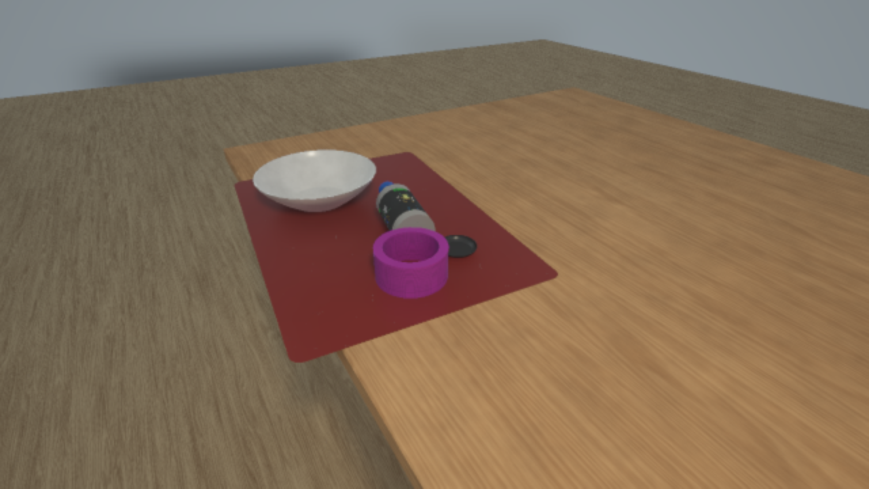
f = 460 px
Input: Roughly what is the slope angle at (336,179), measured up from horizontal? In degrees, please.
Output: 35
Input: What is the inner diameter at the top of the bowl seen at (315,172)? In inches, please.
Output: 8
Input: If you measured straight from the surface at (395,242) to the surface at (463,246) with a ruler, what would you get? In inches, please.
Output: 4
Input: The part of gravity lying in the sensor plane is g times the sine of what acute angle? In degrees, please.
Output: 57
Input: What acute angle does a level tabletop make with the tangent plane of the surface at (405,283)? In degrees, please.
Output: 90
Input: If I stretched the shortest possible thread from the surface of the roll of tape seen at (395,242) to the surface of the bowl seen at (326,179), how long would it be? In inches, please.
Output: 5
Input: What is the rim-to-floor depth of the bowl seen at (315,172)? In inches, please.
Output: 2
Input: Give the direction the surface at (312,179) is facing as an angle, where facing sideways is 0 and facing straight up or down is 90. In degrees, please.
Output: 55
